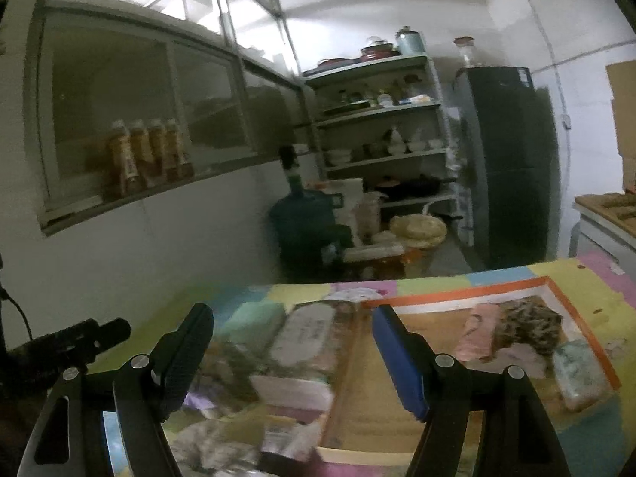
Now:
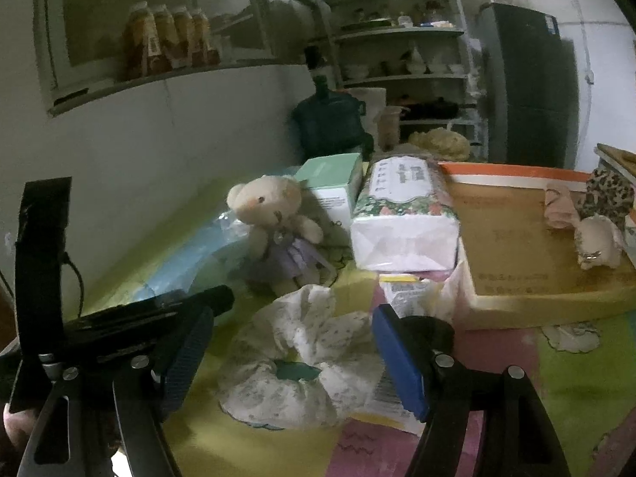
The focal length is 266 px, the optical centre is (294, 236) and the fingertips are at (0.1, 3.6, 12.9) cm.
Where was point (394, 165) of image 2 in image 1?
[303, 319]
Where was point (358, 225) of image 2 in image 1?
[254, 380]
